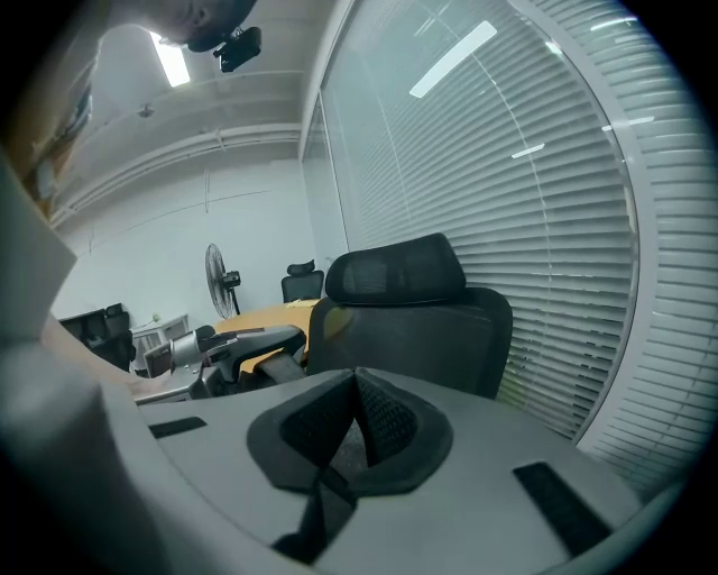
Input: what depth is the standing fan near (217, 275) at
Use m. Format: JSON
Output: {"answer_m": 1.34}
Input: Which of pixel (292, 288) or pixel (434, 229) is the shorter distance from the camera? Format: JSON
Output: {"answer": "pixel (434, 229)"}
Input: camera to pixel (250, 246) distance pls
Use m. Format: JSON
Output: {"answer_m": 1.91}
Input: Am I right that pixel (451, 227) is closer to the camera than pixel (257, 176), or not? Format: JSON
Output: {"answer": true}
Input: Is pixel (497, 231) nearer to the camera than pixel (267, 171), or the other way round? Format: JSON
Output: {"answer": "pixel (497, 231)"}
